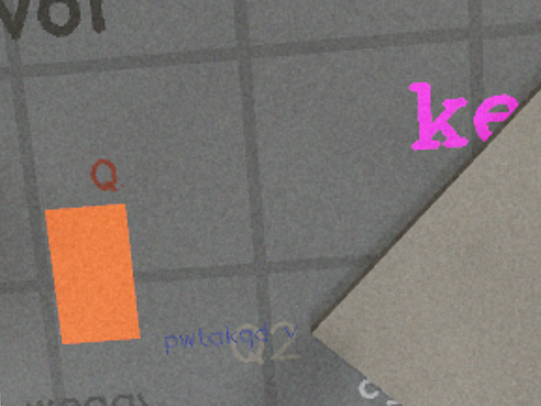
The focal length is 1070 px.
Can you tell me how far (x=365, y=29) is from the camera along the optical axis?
206 millimetres

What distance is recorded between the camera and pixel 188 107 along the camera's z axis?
0.684ft

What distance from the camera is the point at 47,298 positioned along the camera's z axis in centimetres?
21.9

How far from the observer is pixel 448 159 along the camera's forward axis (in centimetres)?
21.4

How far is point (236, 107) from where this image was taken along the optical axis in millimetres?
209

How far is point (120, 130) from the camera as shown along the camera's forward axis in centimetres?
20.9

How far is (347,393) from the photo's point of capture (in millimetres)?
229
